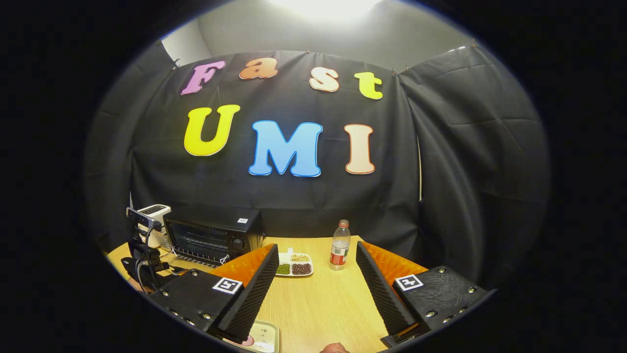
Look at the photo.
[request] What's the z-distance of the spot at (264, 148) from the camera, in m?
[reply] 0.677m
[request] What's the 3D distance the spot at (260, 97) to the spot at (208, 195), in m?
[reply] 0.616m
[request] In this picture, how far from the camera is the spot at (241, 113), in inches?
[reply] 25.7in
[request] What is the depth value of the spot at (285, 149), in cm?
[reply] 69.3cm
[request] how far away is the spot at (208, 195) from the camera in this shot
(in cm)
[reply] 63.7cm
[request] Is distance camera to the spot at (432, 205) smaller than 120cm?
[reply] yes
